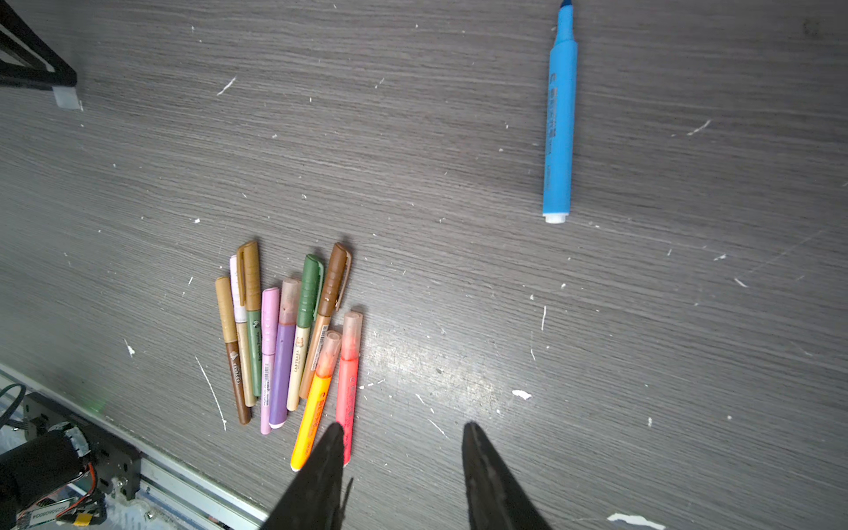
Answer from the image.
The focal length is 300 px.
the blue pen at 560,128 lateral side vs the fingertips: right
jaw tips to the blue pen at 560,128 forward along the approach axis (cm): 13.6
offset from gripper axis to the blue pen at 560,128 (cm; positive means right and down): (9.0, -7.7)
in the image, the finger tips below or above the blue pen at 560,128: below
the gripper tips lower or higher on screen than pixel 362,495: higher
